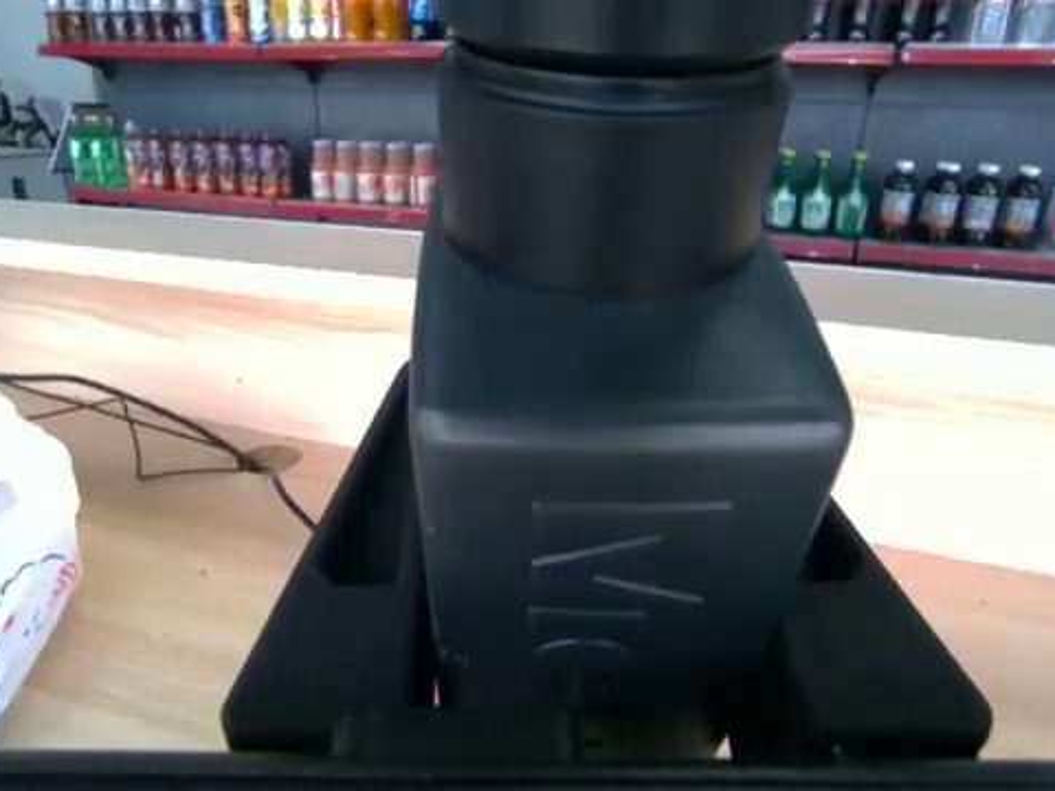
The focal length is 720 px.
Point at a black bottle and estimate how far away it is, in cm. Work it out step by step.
Pixel: (985, 187)
Endpoints: (975, 244), (988, 164)
Apparent size = √((988 − 975)² + (244 − 164)²) = 81 px
Physical size ≈ 16.7 cm
Depth = focal length × physical size / apparent size = 720 × 16.7 / 81 = 148.4 cm
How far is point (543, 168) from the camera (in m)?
0.061
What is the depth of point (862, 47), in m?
1.441
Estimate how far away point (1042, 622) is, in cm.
37.0
